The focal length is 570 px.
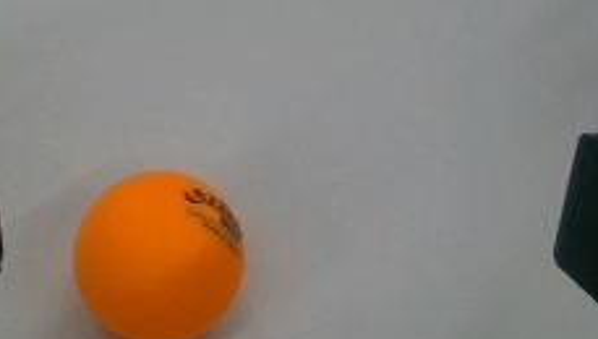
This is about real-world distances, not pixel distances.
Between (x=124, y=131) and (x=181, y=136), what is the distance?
18 millimetres

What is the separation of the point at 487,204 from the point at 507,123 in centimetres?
4.1

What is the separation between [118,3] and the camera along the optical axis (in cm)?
19.6

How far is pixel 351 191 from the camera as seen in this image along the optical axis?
186mm

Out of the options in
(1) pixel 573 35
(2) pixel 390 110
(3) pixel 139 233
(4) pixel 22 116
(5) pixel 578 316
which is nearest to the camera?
(3) pixel 139 233

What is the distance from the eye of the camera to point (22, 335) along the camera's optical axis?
0.436 ft

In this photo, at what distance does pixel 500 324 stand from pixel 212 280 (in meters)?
0.10

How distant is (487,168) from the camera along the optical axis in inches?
8.30

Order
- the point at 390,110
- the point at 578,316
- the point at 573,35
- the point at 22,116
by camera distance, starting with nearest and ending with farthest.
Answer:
1. the point at 22,116
2. the point at 578,316
3. the point at 390,110
4. the point at 573,35

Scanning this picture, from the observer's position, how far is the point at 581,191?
0.10 m

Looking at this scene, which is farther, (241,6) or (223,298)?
(241,6)

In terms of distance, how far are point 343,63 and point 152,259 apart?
123 mm

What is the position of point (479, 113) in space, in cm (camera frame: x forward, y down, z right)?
(22.4, -2.2, 6.6)

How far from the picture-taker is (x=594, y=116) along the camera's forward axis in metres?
0.24

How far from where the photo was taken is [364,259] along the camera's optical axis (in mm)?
175

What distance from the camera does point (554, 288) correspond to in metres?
0.19

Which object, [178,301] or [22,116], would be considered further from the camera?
[22,116]

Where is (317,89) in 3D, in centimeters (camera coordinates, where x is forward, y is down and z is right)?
(20.5, -2.9, 0.6)

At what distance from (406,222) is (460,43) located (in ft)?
0.31

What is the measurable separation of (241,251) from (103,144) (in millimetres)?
63

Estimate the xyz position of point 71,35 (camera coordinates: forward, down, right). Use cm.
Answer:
(18.2, -4.6, -7.7)

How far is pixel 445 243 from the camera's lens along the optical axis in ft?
0.62
